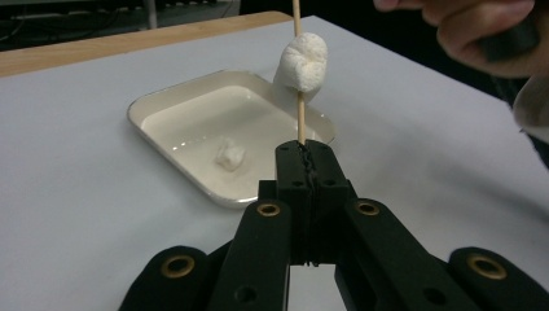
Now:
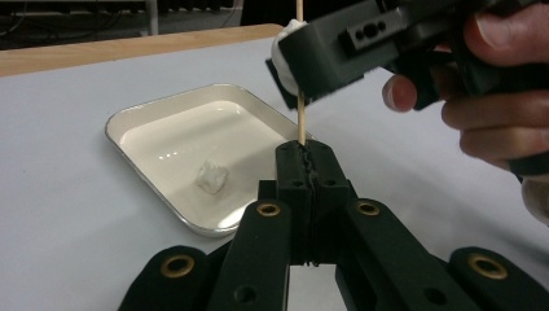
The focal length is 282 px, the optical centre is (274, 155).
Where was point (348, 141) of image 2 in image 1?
[356, 119]
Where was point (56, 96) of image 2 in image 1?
[77, 88]
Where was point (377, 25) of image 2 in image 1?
moved
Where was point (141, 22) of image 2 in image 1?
[139, 19]
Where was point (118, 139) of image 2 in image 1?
[140, 124]
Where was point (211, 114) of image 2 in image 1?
[224, 98]
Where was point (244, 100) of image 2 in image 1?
[253, 84]
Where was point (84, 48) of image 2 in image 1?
[96, 43]
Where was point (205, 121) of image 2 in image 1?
[218, 105]
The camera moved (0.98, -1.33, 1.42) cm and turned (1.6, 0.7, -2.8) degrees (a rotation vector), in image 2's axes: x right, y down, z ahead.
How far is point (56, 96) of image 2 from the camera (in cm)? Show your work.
Match in image 1: (77, 88)
Lens distortion: small
With the camera's turn undone = (77, 88) rotated by (-1.6, -0.7, 2.8) degrees = (77, 86)
Disparity in x = 77 - 56 = 21 px
Pixels from centre = 77 - 274 = -197 px
Depth = (focal length * move right - pixels from centre * move ahead) / disparity = (282 * 0.98 - (-197) * 1.42) / 21 = (276.36 - (-279.74)) / 21 = 556.1 / 21 = 26.5 cm
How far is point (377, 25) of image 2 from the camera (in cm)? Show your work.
Match in image 1: it moved, so can't triangulate
Depth by eye ≈ 10.3 cm
